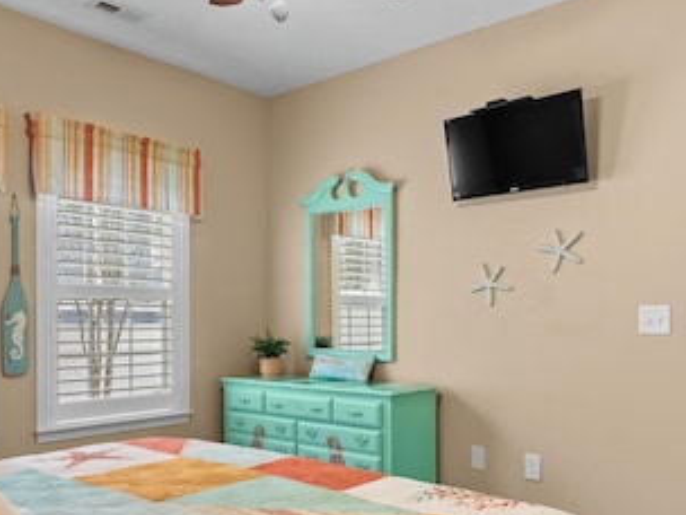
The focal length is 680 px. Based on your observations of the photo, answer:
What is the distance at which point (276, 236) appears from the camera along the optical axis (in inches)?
187

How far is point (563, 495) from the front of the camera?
3.39 metres

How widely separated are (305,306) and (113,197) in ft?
4.67

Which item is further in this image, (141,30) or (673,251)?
(141,30)

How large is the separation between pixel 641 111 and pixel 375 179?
4.95ft

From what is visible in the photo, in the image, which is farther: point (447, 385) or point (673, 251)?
point (447, 385)

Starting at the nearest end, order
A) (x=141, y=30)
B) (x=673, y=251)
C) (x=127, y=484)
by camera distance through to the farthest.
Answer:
(x=127, y=484)
(x=673, y=251)
(x=141, y=30)

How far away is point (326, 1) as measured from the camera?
11.6ft

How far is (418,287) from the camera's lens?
4025mm

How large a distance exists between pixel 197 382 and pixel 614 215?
256 centimetres

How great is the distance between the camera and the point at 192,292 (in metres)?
4.24

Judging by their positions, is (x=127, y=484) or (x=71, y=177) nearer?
(x=127, y=484)

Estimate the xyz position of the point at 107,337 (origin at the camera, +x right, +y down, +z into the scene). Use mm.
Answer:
(-1335, 460, 3760)

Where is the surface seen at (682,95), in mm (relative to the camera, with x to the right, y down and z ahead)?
(1512, -703, 3240)

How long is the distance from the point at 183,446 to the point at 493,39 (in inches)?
106

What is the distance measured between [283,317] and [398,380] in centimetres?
100

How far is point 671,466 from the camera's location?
10.1ft

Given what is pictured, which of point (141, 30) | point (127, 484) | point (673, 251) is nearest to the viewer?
point (127, 484)

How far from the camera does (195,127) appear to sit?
4353 mm

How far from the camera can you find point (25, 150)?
3469mm

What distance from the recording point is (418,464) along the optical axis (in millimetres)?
3687

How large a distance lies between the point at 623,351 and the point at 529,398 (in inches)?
21.1

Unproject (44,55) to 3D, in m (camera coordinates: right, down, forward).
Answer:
(-1.56, -1.03, 3.60)
